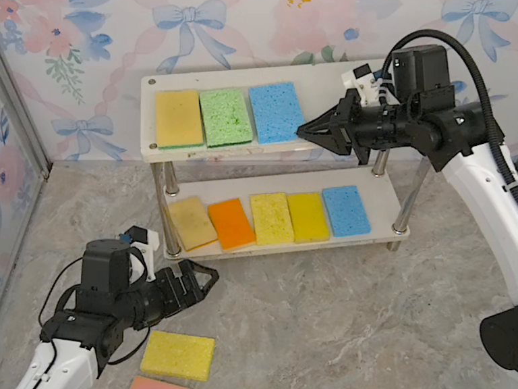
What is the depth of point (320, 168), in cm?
123.1
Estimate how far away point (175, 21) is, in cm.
98.7
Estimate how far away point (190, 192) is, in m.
1.08
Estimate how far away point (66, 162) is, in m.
1.26
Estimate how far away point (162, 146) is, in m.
0.76
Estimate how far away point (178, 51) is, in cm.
103.9
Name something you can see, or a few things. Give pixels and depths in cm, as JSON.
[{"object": "green sponge", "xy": [225, 112], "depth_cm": 79.5}, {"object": "yellow green-backed sponge", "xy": [179, 117], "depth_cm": 79.2}, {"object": "bright yellow sponge", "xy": [307, 209], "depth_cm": 104.5}]
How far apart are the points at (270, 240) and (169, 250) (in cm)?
19.8
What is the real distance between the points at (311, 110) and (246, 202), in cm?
30.0
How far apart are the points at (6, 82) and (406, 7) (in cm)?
82.5
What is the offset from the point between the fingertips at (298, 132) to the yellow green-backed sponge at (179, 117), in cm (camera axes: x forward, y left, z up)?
1.7, 18.5, 2.5
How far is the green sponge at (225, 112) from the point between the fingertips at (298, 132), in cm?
12.0
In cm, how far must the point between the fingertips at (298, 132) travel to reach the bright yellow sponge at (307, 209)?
29.6
